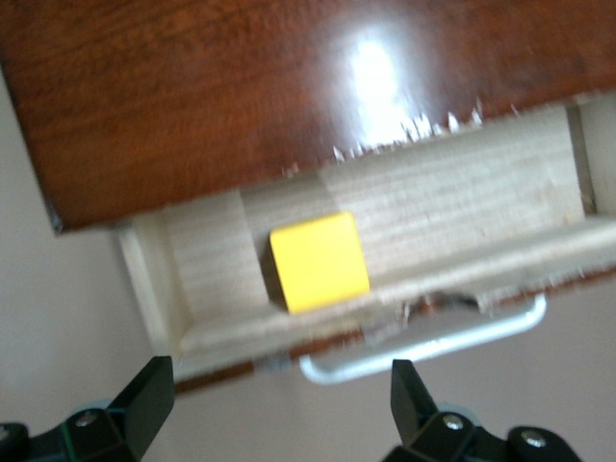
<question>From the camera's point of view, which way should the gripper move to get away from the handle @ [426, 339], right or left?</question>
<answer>left</answer>
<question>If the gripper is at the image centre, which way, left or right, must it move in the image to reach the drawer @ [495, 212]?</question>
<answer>right</answer>
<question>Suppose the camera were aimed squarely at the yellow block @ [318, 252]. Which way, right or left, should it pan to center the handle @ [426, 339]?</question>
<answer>right</answer>
